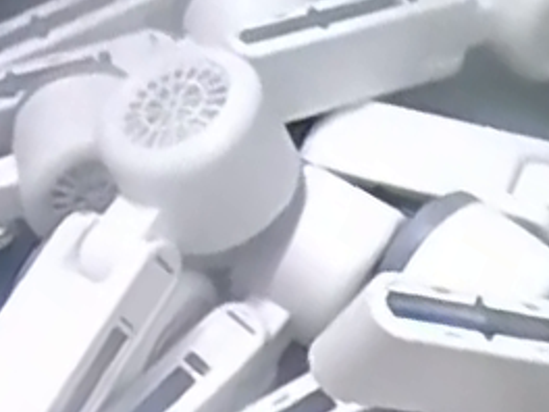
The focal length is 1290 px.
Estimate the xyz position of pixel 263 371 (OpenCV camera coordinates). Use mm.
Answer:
(-4, 56, 434)

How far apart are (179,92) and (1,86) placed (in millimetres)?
119

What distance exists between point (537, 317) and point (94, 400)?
0.449 feet

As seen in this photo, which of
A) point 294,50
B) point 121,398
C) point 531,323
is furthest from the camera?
point 294,50

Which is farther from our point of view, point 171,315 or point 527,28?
point 527,28

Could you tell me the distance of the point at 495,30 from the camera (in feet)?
1.648

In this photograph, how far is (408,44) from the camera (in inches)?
19.64

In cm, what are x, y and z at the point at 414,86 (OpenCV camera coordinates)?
(5.6, -4.8, 51.5)

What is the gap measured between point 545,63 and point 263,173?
15.2 cm

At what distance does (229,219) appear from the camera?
0.410m

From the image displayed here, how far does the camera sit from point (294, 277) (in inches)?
17.34

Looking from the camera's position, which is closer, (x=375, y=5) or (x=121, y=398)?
(x=121, y=398)

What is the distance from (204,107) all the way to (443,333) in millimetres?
108

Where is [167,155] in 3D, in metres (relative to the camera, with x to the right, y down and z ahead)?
(-0.032, -0.015, 0.391)

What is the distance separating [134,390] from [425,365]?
0.353ft

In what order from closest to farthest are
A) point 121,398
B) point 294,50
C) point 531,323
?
1. point 531,323
2. point 121,398
3. point 294,50

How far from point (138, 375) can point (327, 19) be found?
0.153 metres

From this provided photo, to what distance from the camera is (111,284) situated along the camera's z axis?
1.293 feet

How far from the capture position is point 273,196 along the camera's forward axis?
41.7 cm

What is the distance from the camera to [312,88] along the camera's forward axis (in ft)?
1.592

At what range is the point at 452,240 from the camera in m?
0.431

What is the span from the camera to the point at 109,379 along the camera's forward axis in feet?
1.313

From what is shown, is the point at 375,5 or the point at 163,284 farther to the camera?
the point at 375,5
